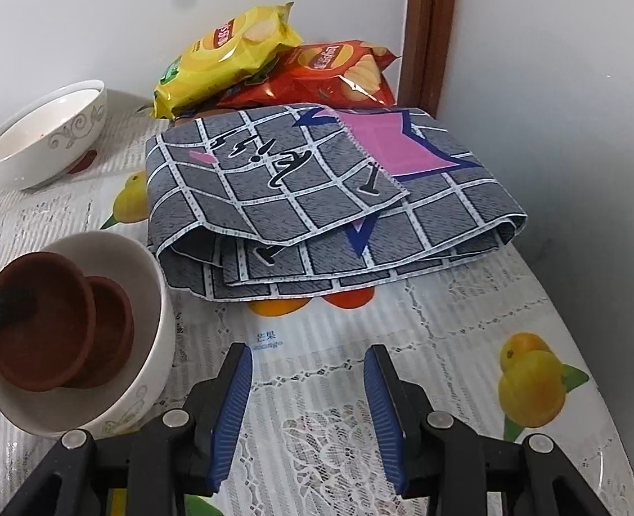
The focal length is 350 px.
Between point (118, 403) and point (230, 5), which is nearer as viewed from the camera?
point (118, 403)

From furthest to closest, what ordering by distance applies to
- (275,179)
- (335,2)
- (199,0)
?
(335,2)
(199,0)
(275,179)

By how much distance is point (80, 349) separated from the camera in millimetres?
137

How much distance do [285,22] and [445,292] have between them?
0.980 feet

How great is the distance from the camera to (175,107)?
34.1 cm

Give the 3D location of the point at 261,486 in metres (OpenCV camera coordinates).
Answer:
(-0.027, 0.114, 0.145)

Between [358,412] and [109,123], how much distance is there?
0.461 m

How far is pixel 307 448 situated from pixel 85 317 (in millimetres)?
131

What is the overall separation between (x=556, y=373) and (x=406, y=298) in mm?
118

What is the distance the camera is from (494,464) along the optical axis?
62 millimetres

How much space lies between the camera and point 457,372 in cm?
18.6

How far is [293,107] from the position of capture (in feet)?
0.933

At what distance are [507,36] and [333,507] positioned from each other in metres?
0.482

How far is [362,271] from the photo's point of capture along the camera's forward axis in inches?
8.38

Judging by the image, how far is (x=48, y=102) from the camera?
1.121ft

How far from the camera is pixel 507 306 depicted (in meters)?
0.213

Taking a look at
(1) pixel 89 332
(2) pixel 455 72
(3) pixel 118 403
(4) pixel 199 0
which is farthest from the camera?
(2) pixel 455 72

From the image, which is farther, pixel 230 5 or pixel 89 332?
pixel 230 5

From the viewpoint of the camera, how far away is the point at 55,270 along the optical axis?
0.141 m

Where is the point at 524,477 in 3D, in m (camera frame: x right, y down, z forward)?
(0.047, 0.049, 0.056)

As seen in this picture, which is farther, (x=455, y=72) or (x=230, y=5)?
(x=455, y=72)

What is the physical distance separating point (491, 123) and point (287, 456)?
0.447 meters

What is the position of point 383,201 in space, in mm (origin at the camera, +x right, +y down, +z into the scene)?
(45, -38, 231)
